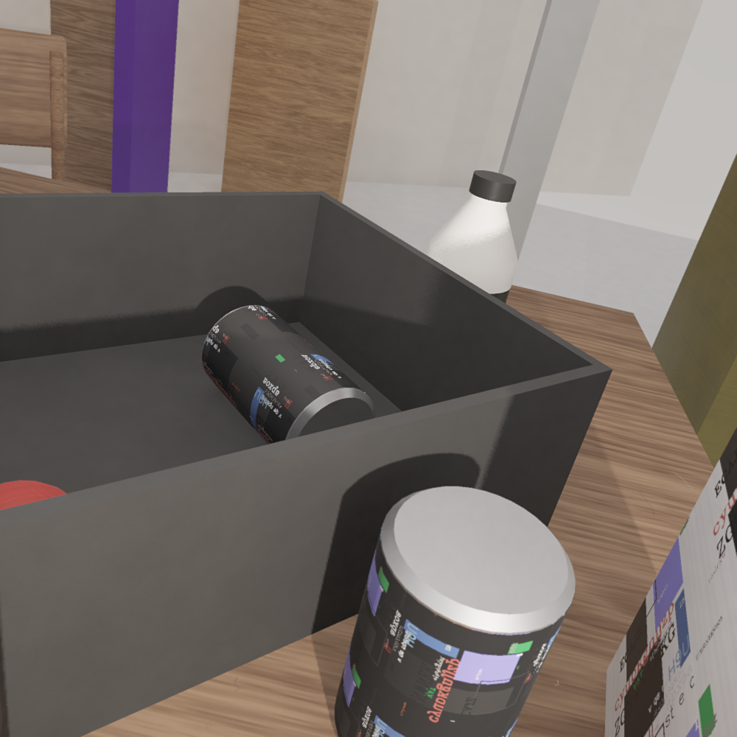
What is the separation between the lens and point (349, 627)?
0.360 metres

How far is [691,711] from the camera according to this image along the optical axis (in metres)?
0.245

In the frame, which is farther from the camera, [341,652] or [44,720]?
[341,652]

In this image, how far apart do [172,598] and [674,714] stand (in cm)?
19.1

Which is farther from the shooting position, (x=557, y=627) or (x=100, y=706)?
(x=100, y=706)

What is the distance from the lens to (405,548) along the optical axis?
256 millimetres

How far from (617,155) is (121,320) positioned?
5.270 meters

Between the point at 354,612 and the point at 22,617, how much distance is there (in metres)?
0.172

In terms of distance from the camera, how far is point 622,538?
1.527 feet

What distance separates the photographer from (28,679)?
254 mm

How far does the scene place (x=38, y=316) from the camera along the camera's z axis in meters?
0.496

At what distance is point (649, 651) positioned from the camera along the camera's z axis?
31.0cm

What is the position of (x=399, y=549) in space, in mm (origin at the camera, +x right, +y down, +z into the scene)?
(11, 64, 255)

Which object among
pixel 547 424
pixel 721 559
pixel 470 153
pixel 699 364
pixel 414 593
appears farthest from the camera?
pixel 470 153

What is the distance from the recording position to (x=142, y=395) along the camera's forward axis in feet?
1.623

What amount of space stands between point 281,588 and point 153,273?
11.74 inches

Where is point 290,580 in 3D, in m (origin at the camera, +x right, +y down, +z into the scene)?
(-0.035, 0.094, 0.318)
